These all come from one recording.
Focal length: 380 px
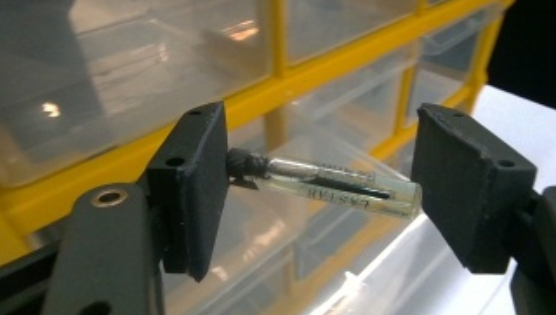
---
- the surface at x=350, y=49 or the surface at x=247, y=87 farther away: the surface at x=350, y=49
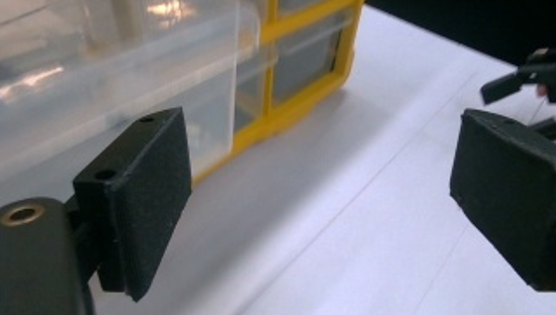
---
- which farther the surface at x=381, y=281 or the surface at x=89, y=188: the surface at x=381, y=281
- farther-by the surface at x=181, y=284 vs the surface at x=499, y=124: 18 cm
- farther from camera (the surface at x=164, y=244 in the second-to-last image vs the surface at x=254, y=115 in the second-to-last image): the surface at x=254, y=115 in the second-to-last image
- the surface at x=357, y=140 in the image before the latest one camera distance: 27 cm
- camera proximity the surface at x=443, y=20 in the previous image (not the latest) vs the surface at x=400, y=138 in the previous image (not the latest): the surface at x=443, y=20 in the previous image (not the latest)
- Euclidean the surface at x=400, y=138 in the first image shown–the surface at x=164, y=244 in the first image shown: 26 cm
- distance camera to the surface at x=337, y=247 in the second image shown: 30 cm
